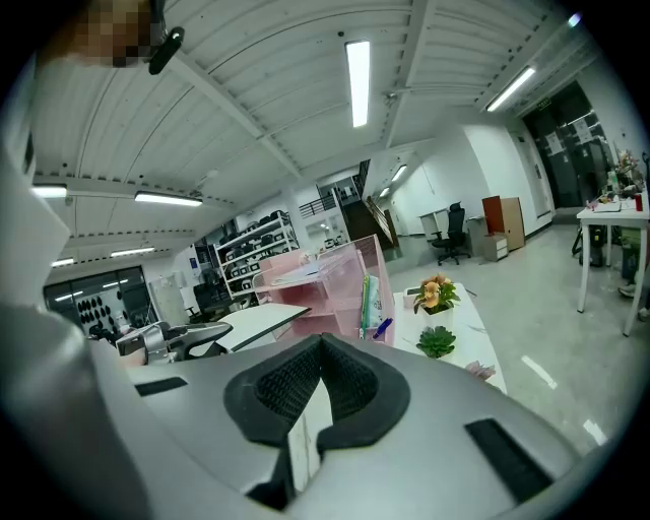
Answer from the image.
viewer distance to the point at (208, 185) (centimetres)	240
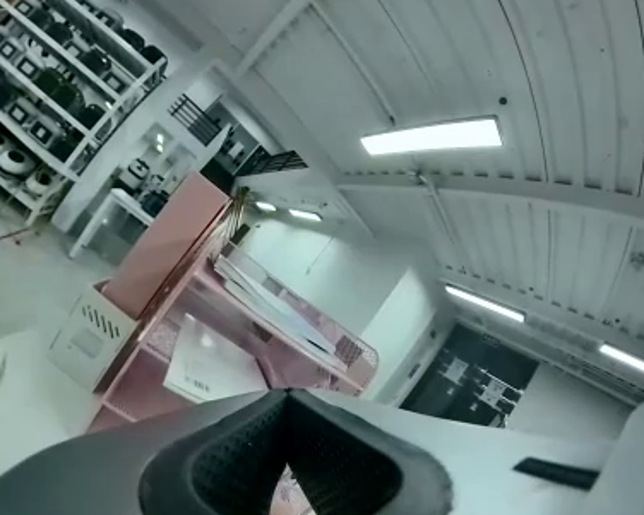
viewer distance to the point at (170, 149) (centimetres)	375
